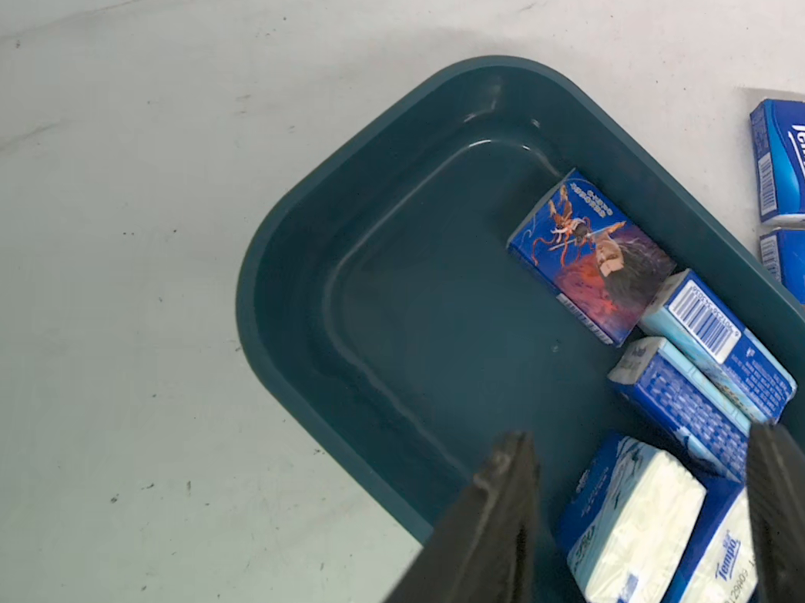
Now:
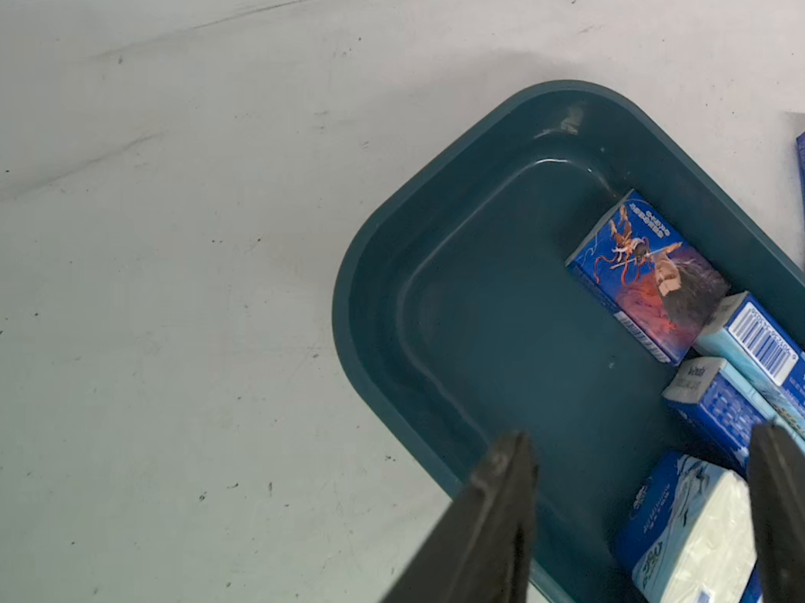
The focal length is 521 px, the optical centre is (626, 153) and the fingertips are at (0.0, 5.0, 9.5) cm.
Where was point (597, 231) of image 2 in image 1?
[536, 212]
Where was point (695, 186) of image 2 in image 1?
[636, 165]
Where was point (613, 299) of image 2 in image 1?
[552, 282]
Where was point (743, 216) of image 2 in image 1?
[686, 194]
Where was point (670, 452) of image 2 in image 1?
[613, 434]
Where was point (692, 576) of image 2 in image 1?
[620, 559]
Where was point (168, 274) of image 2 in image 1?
[72, 270]
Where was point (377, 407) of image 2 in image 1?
[288, 402]
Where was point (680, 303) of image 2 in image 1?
[623, 283]
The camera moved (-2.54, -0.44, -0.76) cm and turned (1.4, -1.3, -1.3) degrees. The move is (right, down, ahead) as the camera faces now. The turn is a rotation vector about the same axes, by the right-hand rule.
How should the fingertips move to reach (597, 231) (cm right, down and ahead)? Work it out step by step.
In image 1: (536, 212)
Lens distortion: small
With the camera's turn undone = (536, 212) rotated by (-1.4, 1.3, 1.3) degrees = (546, 223)
Disparity in x = 546 - 597 = -51 px
Pixels from centre = 546 - 626 = -80 px
Depth = (focal length * move right - pixels from centre * move ahead) / disparity = (521 * (-2.54) - (-80) * (-0.76)) / (-51) = (-1323.34 - 60.8) / (-51) = -1384.14 / (-51) = 27.1 cm
Right of the camera ~ -1.5 cm
Down from the camera ~ 3.8 cm
Offset = (right, down, depth) - fingertips = (-1.5, 3.8, 27.1) - (0.0, 5.0, 9.5) = (-1.5, -1.2, 17.6) cm
Is that point where the fingertips would close? no
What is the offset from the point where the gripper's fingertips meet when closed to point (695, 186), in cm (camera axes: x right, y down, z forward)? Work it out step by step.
In image 1: (636, 165)
Lens distortion: small
With the camera's turn undone = (636, 165) rotated by (-1.4, 1.3, 1.3) degrees = (647, 178)
Disparity in x = 647 - 695 = -48 px
Pixels from centre = 647 - 626 = 21 px
Depth = (focal length * move right - pixels from centre * move ahead) / disparity = (521 * (-2.54) - 21 * (-0.76)) / (-48) = (-1323.34 - (-15.96)) / (-48) = -1307.38 / (-48) = 27.2 cm
Right of the camera = (x - centre x) * depth / focal length = (695 - 626) * 27.2 / 521 = 3.6 cm
Down from the camera = (y - centre y) * depth / focal length = (186 - 153) * 27.2 / 521 = 1.7 cm
Offset = (right, down, depth) - fingertips = (3.6, 1.7, 27.2) - (0.0, 5.0, 9.5) = (3.6, -3.3, 17.7) cm
Is that point where the fingertips would close? no
